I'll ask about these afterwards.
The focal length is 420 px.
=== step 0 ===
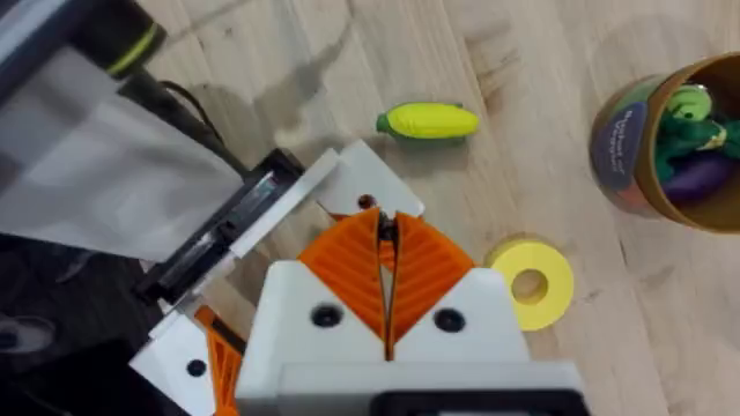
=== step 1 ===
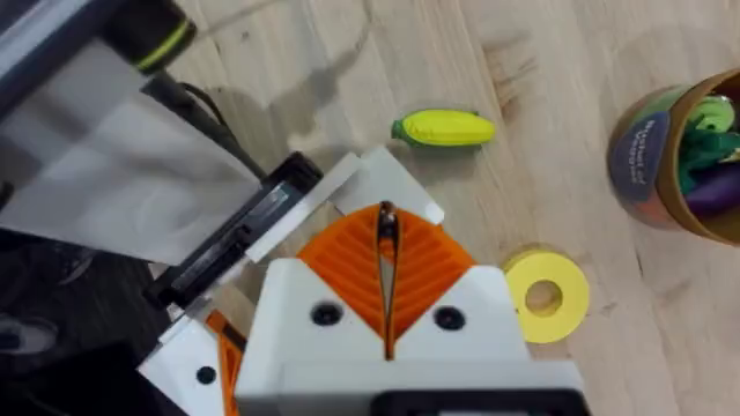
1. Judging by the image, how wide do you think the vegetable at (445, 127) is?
Measured across, the vegetable at (445, 127) comes to 0.033 metres.
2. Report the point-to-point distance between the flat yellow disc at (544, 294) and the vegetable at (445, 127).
The direct distance between the flat yellow disc at (544, 294) and the vegetable at (445, 127) works out to 0.192 metres.
